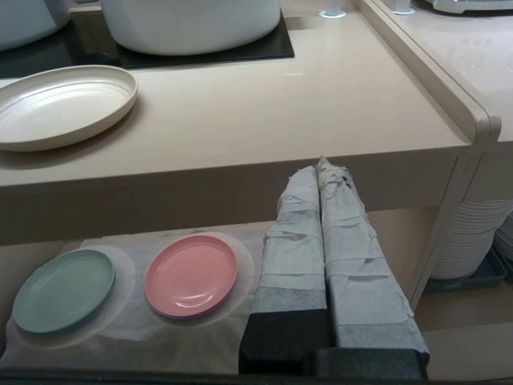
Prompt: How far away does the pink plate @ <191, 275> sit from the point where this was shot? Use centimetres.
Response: 73.0 cm from the camera.

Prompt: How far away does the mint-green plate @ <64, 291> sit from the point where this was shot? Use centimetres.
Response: 72.1 cm from the camera.

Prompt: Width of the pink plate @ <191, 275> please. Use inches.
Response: About 7.6 in.

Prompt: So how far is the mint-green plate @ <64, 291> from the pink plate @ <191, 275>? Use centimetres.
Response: Estimated: 27.0 cm.

